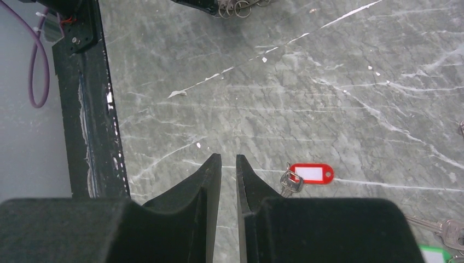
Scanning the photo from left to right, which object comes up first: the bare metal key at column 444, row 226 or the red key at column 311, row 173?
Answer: the red key
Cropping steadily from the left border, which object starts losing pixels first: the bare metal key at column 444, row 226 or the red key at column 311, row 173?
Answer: the red key
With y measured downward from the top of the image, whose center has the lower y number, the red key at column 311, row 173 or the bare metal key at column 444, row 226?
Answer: the red key
